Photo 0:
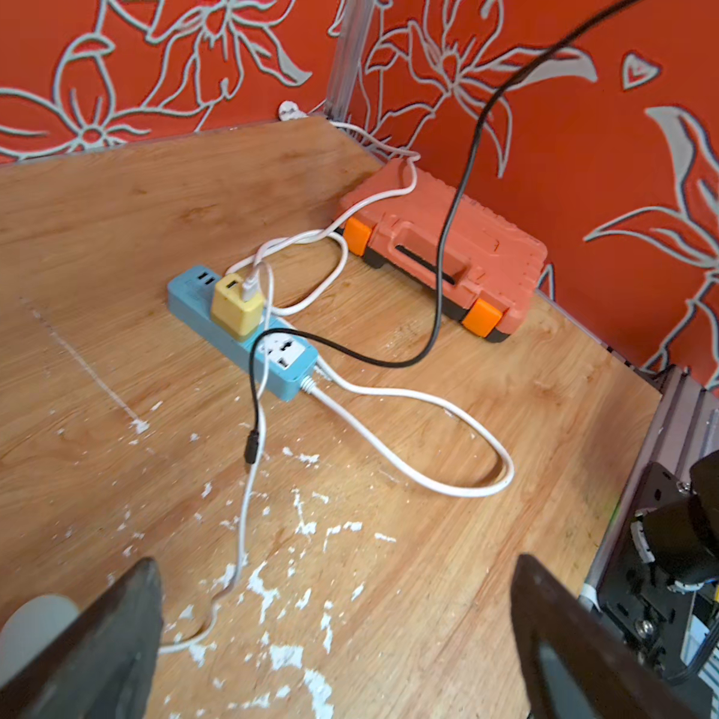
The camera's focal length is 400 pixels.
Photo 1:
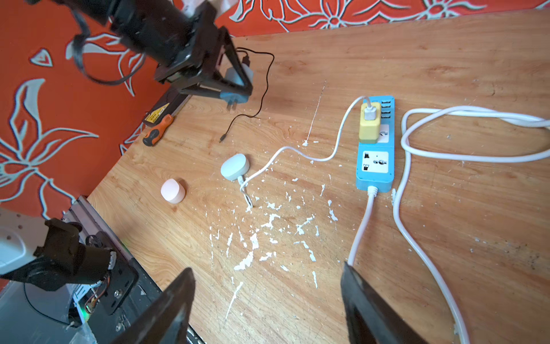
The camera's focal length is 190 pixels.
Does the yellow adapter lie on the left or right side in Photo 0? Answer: left
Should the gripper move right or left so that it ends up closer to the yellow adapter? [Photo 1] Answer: right
